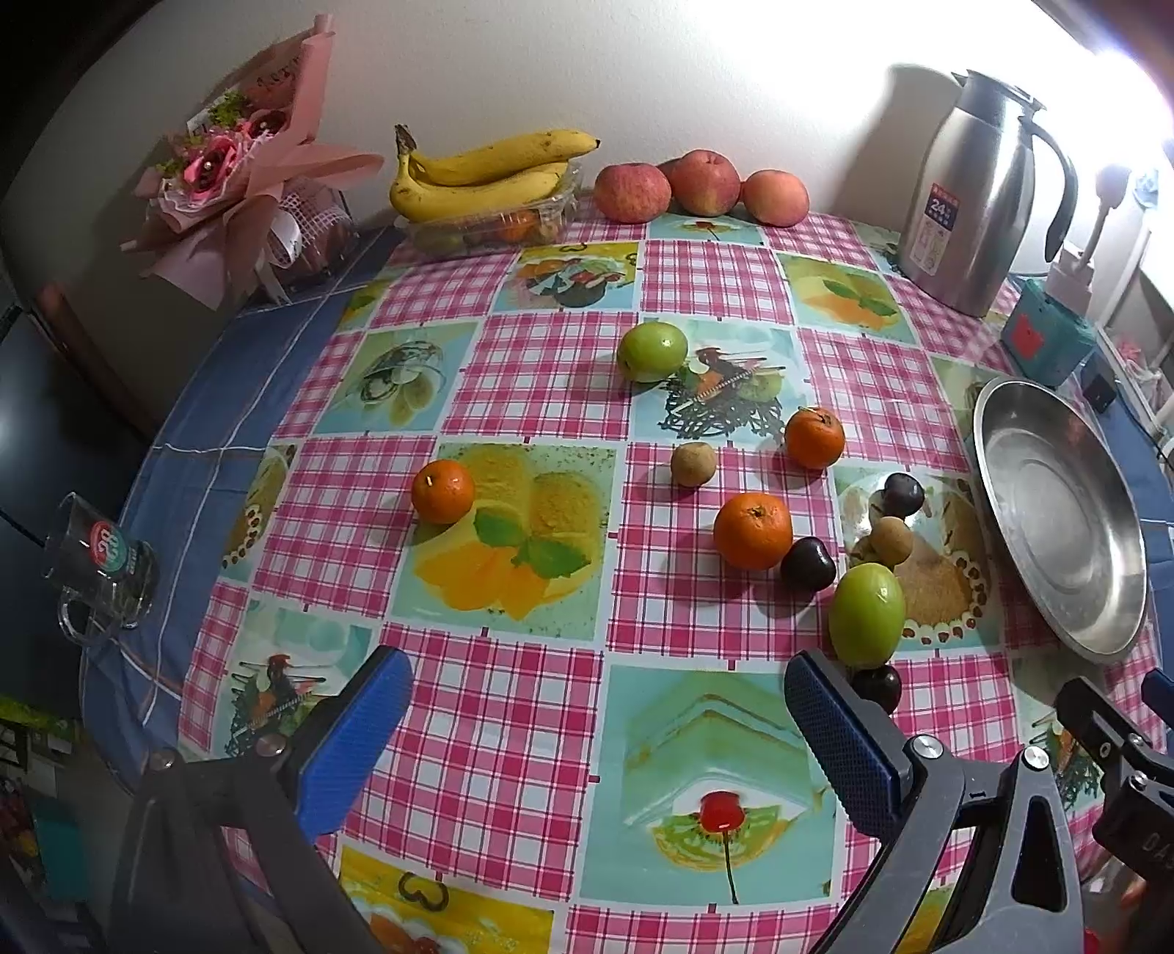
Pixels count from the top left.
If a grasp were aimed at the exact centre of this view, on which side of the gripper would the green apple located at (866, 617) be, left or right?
right
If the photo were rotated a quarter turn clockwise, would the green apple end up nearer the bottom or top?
bottom
